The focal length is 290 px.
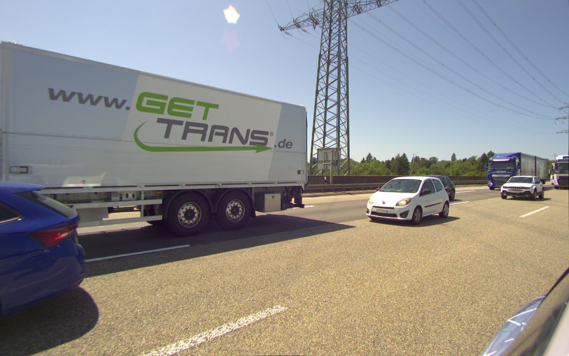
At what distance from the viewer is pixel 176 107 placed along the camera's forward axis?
22.5ft

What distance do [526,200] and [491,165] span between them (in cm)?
1592

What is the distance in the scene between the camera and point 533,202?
1644 cm

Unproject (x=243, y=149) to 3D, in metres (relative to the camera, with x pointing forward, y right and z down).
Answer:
(8.09, -1.02, -0.67)

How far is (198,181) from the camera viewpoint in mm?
7219

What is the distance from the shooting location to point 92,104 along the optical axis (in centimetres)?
578

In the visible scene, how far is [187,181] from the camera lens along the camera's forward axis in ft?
23.0

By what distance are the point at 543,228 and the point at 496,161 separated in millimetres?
28007

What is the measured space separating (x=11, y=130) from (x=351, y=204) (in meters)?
13.2

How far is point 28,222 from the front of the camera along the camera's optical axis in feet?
9.22

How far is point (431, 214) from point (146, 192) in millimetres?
8685

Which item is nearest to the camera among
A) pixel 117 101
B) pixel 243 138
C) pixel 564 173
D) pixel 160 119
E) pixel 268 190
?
pixel 117 101

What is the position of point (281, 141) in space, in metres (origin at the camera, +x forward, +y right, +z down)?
(8.97, 0.01, -0.98)

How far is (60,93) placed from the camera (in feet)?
17.9

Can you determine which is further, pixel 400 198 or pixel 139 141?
pixel 400 198

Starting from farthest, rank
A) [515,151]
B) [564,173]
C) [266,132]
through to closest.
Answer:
[564,173] → [515,151] → [266,132]

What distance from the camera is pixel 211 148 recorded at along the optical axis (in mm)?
7414

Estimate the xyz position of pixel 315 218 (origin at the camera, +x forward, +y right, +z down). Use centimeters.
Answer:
(1011, 119, 145)

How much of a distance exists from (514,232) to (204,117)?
334 inches

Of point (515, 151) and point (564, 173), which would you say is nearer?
point (515, 151)

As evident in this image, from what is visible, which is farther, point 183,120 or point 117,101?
point 183,120

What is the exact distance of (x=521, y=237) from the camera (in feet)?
23.2

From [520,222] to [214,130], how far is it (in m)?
9.77
